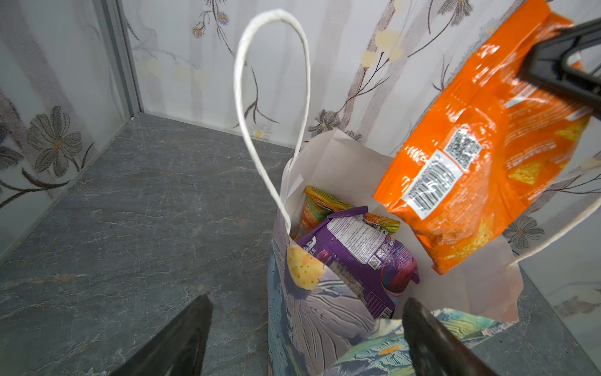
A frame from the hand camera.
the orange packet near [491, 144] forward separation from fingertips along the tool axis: 0.061 m
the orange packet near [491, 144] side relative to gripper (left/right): right
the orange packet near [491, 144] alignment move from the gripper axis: 0.112 m to the right; 0.052 m up
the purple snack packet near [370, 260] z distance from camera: 0.244 m
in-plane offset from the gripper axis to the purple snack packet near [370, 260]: 0.075 m to the right; 0.094 m down
